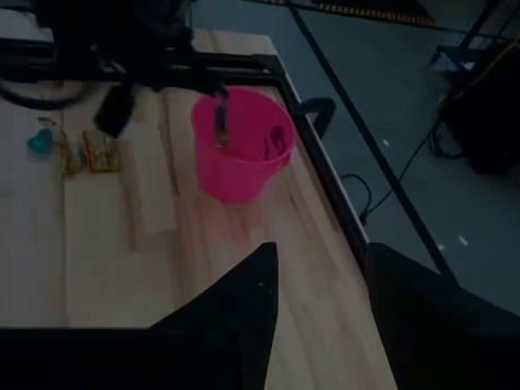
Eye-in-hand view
With respect to the fingers, the pink bucket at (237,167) is located on the left.
Along where the gripper points, the separation between its tips and the pink bucket is 33.7 cm.
